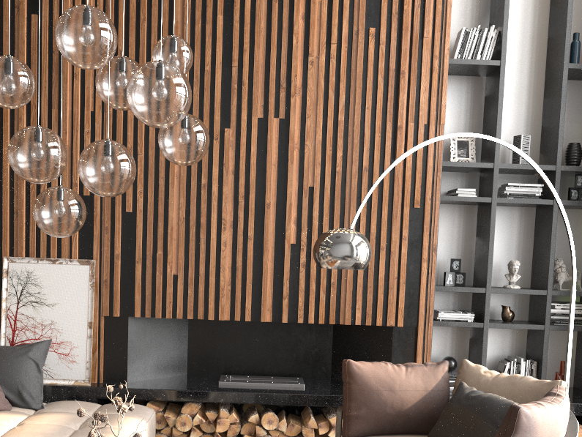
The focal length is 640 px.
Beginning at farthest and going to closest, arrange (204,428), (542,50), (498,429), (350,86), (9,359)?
(542,50) → (350,86) → (204,428) → (9,359) → (498,429)

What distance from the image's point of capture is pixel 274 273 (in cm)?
513

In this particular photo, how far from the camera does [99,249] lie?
5.07 meters

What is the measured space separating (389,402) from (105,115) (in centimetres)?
308

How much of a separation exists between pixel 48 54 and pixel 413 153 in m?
2.96

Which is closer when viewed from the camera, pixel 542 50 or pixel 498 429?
pixel 498 429

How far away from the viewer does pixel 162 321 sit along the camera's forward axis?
5.32 meters

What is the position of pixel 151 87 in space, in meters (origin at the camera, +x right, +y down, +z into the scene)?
(-0.49, -0.45, 2.30)

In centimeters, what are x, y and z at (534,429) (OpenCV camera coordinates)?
(117, 101, 302)

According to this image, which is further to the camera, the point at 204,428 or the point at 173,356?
the point at 173,356

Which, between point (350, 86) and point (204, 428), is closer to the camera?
point (204, 428)

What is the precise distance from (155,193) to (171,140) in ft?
7.37

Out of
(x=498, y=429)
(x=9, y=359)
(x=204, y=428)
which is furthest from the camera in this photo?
(x=204, y=428)

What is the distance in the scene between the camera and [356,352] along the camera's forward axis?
212 inches

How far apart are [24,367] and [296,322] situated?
2.09 meters

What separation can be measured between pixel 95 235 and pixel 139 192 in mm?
487

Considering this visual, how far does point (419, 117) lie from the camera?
5226 mm

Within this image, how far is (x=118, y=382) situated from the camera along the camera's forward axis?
5.05 meters

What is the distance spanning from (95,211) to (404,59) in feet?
8.83

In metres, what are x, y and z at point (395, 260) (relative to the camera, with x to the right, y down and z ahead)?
(0.84, 0.34, 5.16)

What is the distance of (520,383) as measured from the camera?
3.85 m

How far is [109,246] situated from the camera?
5063 mm

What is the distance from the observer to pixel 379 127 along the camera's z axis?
17.1 feet
